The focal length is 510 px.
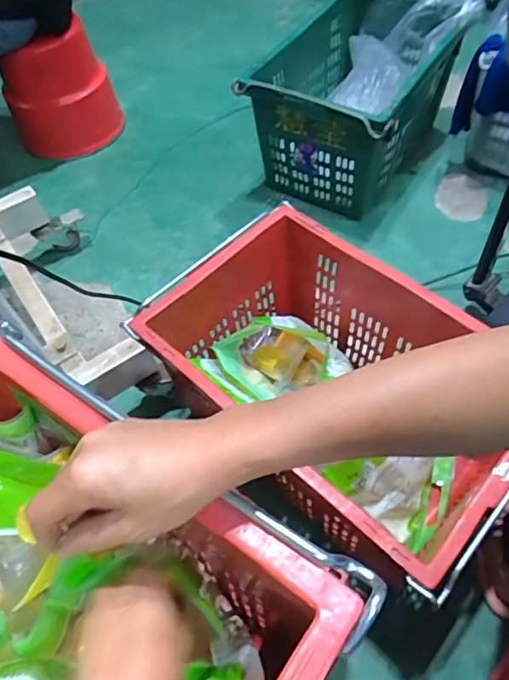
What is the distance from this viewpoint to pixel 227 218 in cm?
134.1

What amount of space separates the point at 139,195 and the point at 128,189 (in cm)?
3.7

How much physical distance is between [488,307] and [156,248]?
795mm

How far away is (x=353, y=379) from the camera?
0.290 meters

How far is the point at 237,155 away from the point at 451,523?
1.084m

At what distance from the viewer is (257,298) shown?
1.011 meters

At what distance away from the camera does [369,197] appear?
131.3 cm

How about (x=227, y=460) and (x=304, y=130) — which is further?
(x=304, y=130)

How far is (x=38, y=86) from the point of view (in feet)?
4.554

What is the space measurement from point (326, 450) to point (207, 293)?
791 mm

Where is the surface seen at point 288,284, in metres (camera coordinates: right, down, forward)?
(0.069, -0.109, 1.019)

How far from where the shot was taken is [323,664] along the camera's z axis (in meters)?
0.264

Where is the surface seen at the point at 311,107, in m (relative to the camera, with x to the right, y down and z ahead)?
(0.125, -0.502, 1.118)

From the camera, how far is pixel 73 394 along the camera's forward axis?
0.376 m

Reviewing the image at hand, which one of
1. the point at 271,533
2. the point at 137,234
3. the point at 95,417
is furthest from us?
the point at 137,234

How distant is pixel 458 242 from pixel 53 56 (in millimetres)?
1137

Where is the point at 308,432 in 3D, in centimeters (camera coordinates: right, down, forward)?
(3.0, 5.2, 28.1)

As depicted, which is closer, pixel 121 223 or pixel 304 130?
pixel 304 130

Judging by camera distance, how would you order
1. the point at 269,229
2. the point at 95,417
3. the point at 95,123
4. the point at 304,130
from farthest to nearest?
the point at 95,123, the point at 304,130, the point at 269,229, the point at 95,417

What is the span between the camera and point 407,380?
27.7 centimetres

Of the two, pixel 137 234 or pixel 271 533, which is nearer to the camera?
pixel 271 533

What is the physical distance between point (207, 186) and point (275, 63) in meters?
0.340

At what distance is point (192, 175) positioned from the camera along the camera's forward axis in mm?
1408
